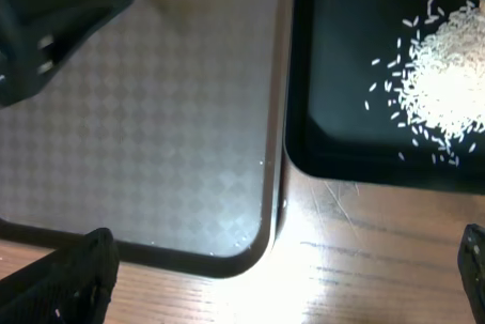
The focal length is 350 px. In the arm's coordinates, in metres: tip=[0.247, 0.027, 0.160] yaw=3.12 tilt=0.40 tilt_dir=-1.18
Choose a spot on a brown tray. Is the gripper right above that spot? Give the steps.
Brown tray: pixel (125, 154)
Spot straight below the gripper: (317, 167)
Gap right in the image ~ -0.164 m
Gap up in the image ~ 0.000 m
Image right, in the arm's axes = (cos(yaw), sin(yaw)) = (cos(3.12), sin(3.12)) = (-1.000, 0.022)
Image up, in the arm's axes = (-sin(yaw), cos(yaw)) = (-0.022, -1.000)
Move = gap right * image right + gap up * image up = -0.164 * (-1.000, 0.022) + 0.000 * (-0.022, -1.000) = (0.164, -0.004) m
Goal = tip + move = (0.247, 0.027) + (0.164, -0.004) = (0.411, 0.023) m
Length of the move = sqrt(0.164**2 + (-0.004)**2) = 0.164 m
Lined up (within 0.02 m)? 0.164 >= 0.02, so no
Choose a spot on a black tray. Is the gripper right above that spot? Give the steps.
Black tray: pixel (338, 142)
Spot straight below the gripper: (317, 167)
Gap right in the image ~ 0.014 m
Gap up in the image ~ 0.015 m
Image right, in the arm's axes = (cos(yaw), sin(yaw)) = (cos(3.12), sin(3.12)) = (-1.000, 0.022)
Image up, in the arm's axes = (-sin(yaw), cos(yaw)) = (-0.022, -1.000)
Move = gap right * image right + gap up * image up = 0.014 * (-1.000, 0.022) + 0.015 * (-0.022, -1.000) = (-0.014, -0.015) m
Goal = tip + move = (0.247, 0.027) + (-0.014, -0.015) = (0.233, 0.012) m
Length of the move = sqrt((-0.014)**2 + (-0.015)**2) = 0.021 m
Lined up (within 0.02 m)? 0.021 >= 0.02, so no
